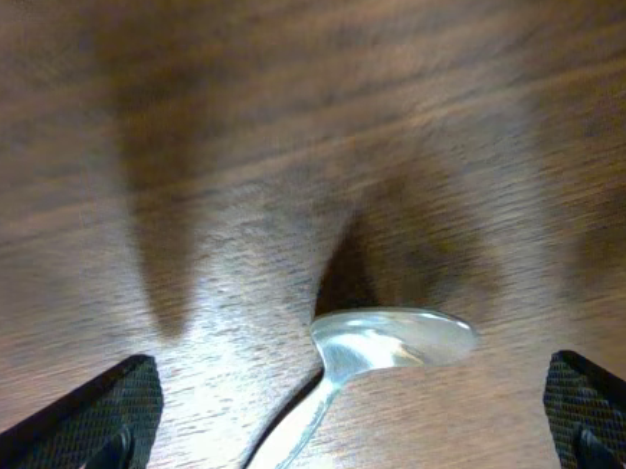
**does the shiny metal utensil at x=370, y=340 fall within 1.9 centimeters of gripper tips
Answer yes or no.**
yes

